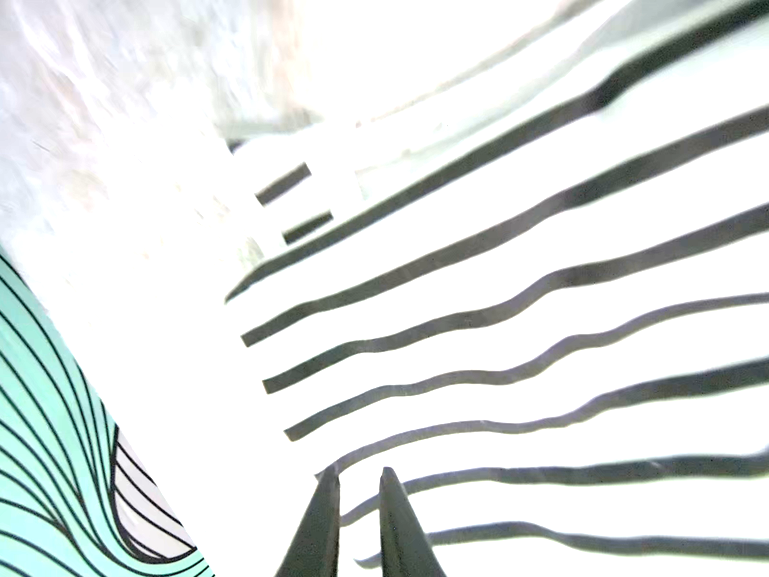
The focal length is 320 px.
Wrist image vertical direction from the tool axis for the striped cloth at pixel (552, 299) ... up
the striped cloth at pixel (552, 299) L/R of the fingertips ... right
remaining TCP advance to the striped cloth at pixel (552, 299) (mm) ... 19
